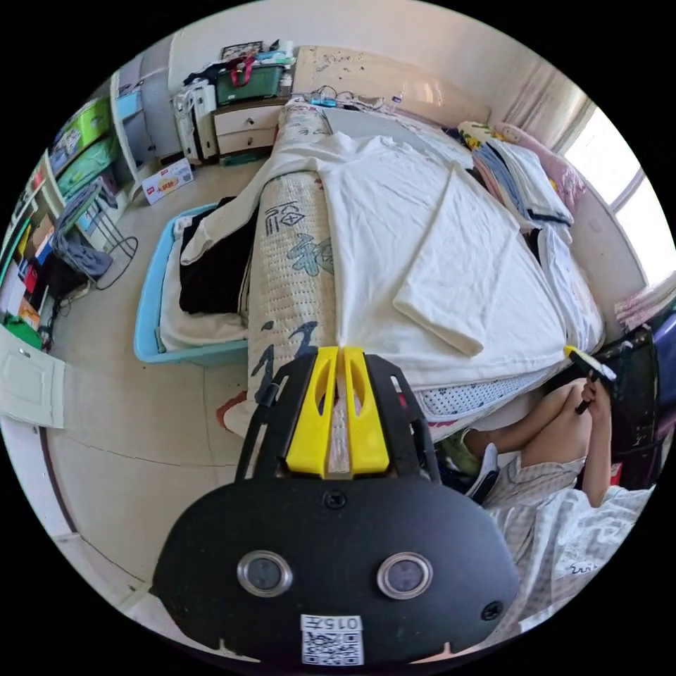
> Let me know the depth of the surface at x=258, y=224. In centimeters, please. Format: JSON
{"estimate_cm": 35.9}
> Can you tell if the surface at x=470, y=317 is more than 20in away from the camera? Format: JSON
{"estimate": false}
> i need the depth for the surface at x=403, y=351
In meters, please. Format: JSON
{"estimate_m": 0.224}
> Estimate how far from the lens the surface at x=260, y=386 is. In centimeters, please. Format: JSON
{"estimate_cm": 23.5}
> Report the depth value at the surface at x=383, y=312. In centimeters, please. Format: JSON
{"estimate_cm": 24.7}
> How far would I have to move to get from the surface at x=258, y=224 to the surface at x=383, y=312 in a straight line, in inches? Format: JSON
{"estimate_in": 13.3}
